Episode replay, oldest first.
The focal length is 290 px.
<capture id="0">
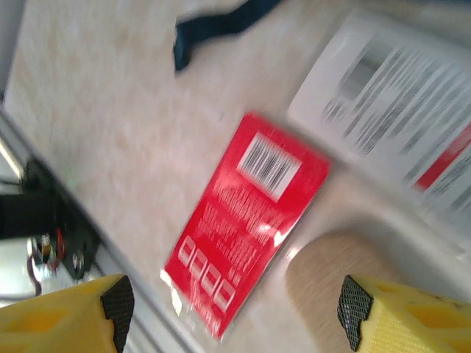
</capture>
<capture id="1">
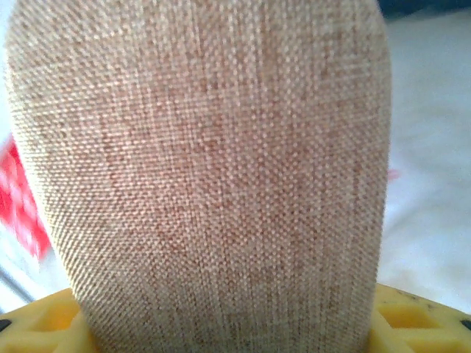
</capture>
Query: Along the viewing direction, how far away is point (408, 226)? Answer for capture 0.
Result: Its depth is about 158 millimetres.
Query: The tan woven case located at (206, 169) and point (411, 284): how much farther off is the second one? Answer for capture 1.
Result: It's 137 millimetres deeper.
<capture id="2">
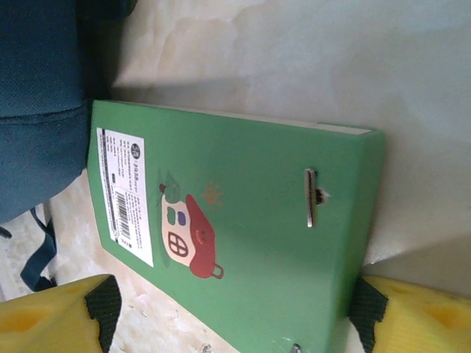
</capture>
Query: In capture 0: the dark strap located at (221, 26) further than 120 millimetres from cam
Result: yes
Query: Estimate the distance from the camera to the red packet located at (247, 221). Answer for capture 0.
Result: Looks like 204 millimetres.
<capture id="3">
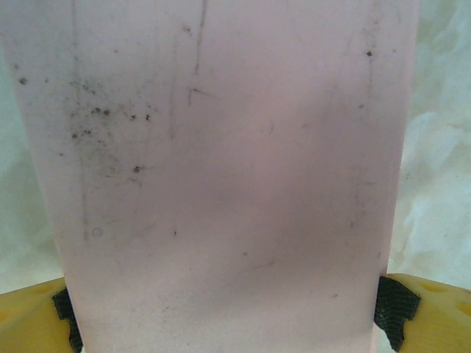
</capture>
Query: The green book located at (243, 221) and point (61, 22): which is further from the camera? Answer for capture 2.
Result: The farther one is point (61, 22).
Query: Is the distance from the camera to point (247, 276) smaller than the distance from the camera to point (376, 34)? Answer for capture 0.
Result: no
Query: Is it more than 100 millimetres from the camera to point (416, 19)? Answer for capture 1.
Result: yes
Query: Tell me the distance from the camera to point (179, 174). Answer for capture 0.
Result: That's 258 millimetres.
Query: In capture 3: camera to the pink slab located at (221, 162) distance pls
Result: It's 70 millimetres away.
